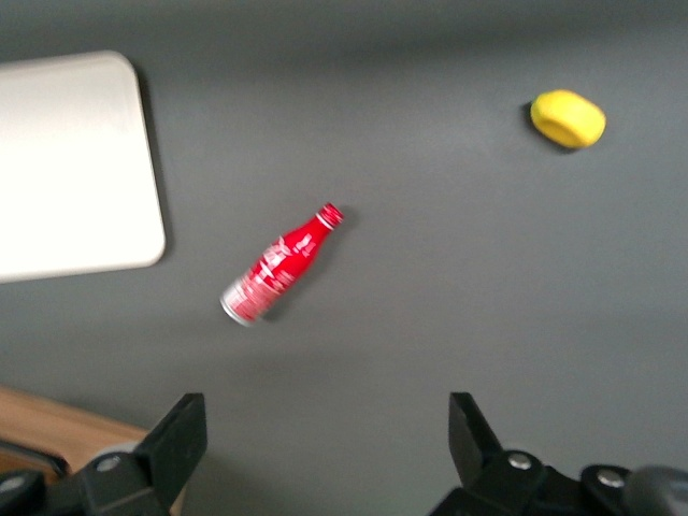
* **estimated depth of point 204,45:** 20.4 in.
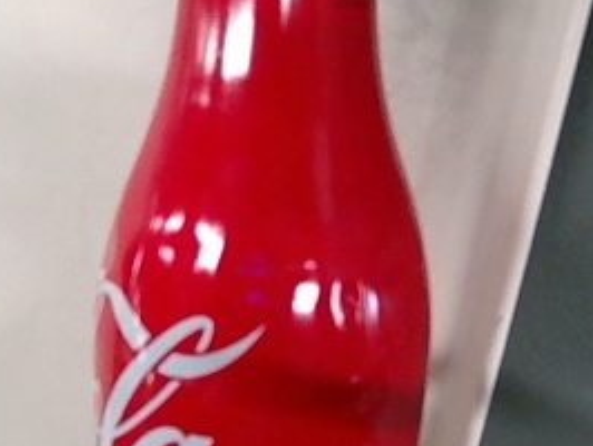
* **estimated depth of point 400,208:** 4.2 in.
